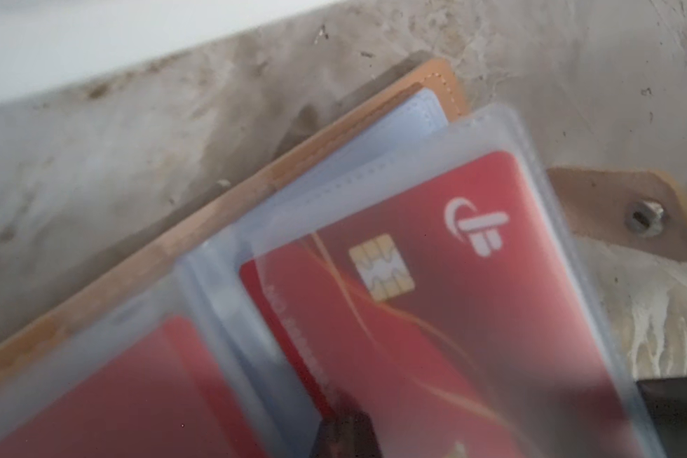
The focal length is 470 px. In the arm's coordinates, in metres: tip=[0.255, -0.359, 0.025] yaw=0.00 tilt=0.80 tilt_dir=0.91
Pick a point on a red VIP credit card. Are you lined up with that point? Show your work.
Red VIP credit card: pixel (443, 334)
Where the gripper would land, going straight down: (319, 423)
Error right in the picture: about 0.005 m
Error up in the picture: about 0.022 m
Picture right, in the arm's axes = (cos(yaw), sin(yaw)) = (cos(0.00), sin(0.00)) = (1.000, 0.000)
Picture up, in the arm's axes = (-sin(yaw), cos(yaw)) = (0.000, 1.000)
Move = error right * picture right + error up * picture up = 0.005 * (1.000, 0.000) + 0.022 * (0.000, 1.000) = (0.005, 0.022) m
New position = tip + move = (0.255, -0.359) + (0.005, 0.022) = (0.260, -0.337) m
Distance to move = sqrt(0.005^2 + 0.022^2) = 0.023 m
Lined up (within 0.02 m)? 0.023 >= 0.02, so no
